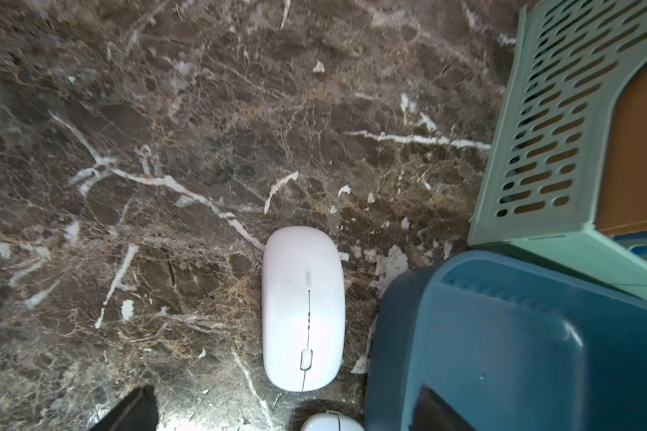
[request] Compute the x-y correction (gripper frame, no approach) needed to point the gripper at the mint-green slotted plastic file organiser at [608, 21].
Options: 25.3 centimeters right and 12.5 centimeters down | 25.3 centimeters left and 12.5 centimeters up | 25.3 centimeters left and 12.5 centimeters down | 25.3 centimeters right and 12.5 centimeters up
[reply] 25.3 centimeters right and 12.5 centimeters up
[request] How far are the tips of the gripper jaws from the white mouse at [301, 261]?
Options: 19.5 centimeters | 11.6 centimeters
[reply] 11.6 centimeters
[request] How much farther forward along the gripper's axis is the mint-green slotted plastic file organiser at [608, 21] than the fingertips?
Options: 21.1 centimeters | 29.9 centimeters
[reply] 21.1 centimeters
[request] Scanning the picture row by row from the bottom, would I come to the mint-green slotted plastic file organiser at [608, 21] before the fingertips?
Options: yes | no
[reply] no
